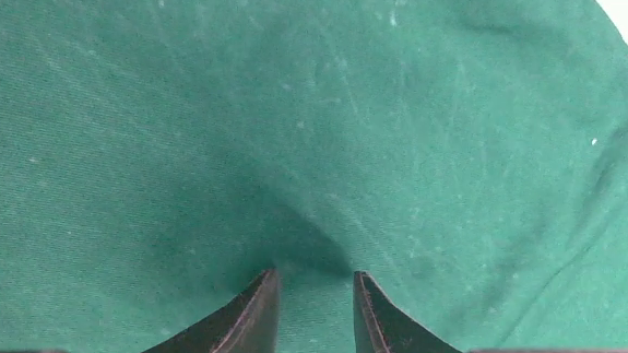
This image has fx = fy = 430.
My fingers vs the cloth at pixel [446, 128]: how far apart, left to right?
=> About 4.5 centimetres to the right, I think.
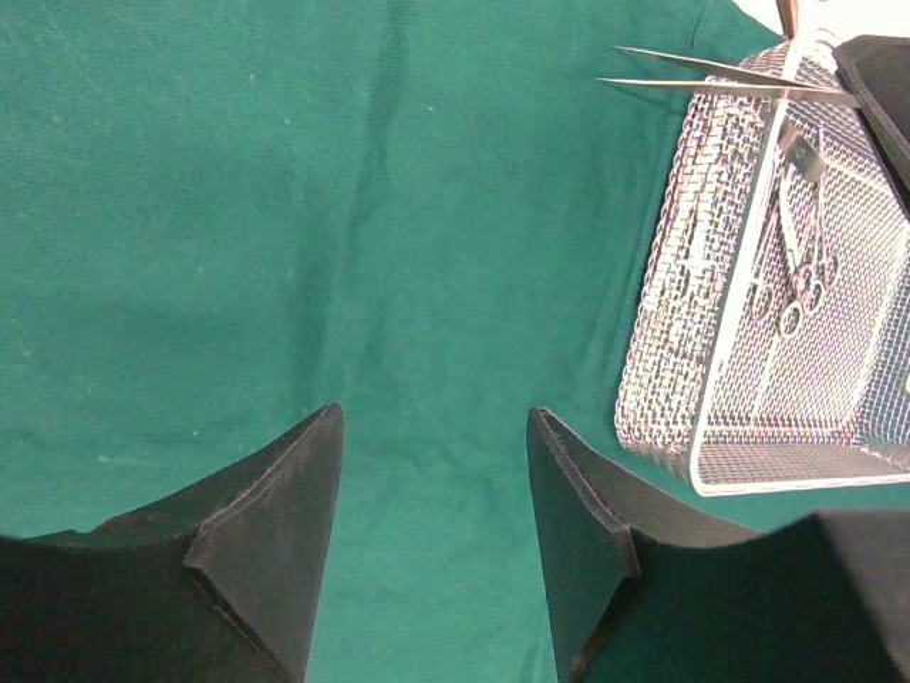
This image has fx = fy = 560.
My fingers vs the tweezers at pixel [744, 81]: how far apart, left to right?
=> About 15.7 centimetres to the right, I think.
